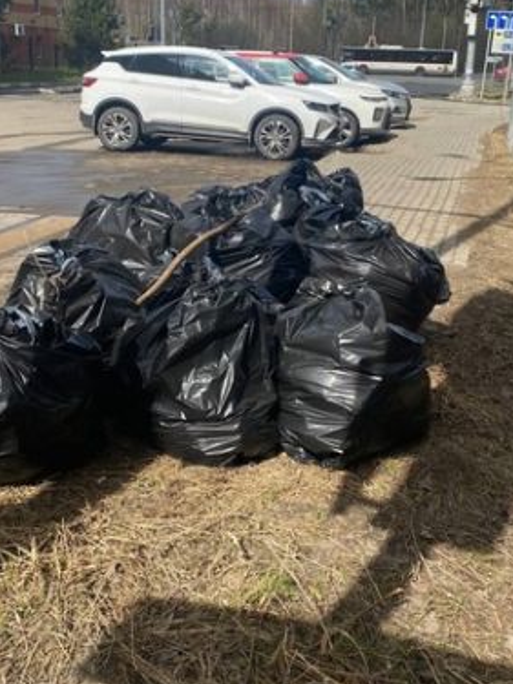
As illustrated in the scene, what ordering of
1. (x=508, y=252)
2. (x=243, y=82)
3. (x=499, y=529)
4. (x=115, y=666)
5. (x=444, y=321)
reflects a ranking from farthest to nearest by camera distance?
(x=243, y=82), (x=508, y=252), (x=444, y=321), (x=499, y=529), (x=115, y=666)

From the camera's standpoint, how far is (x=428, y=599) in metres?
2.95

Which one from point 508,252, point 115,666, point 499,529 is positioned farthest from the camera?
point 508,252

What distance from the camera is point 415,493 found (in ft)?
11.8

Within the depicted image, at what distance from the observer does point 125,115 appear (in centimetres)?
1500

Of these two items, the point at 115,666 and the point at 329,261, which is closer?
the point at 115,666

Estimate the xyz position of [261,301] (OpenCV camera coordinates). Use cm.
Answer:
(2, -17, 395)

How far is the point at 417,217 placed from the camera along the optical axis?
9.59 metres

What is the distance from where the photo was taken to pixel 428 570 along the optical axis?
311 cm

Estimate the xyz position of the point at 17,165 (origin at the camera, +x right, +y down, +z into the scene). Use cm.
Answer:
(-365, -270, 1378)

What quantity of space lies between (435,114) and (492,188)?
16.6 metres

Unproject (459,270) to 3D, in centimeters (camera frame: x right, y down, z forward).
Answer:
(160, -56, 718)

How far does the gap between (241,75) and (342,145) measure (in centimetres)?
251

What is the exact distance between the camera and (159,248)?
204 inches

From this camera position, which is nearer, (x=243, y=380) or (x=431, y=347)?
(x=243, y=380)

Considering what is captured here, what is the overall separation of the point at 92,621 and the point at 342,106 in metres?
14.7

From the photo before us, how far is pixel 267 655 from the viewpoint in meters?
2.61

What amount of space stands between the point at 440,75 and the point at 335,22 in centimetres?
1464

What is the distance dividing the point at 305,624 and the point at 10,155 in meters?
13.4

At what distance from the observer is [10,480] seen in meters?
3.44

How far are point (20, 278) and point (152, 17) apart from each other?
259ft

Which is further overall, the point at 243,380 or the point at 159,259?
the point at 159,259

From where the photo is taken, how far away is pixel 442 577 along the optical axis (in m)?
3.09
